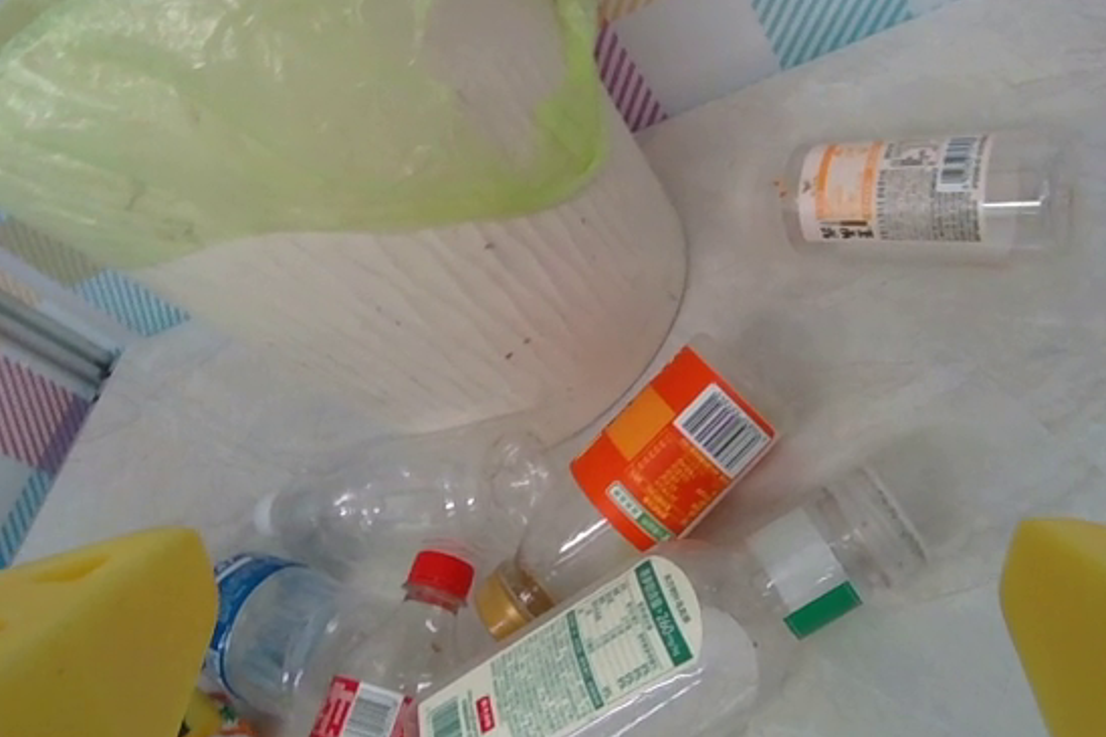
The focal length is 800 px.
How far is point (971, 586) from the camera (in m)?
0.29
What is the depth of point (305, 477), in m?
0.53
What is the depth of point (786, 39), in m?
0.53
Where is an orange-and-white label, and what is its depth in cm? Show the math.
Position in the image: (685, 439)
Endpoints: (607, 518), (734, 391)
Size in the image = √((734 − 607)² + (518 − 391)²) = 180 px
True size ≈ 7.4 cm
Depth = focal length × true size ÷ size in the image = 800 × 7.4 ÷ 180 = 32.9 cm
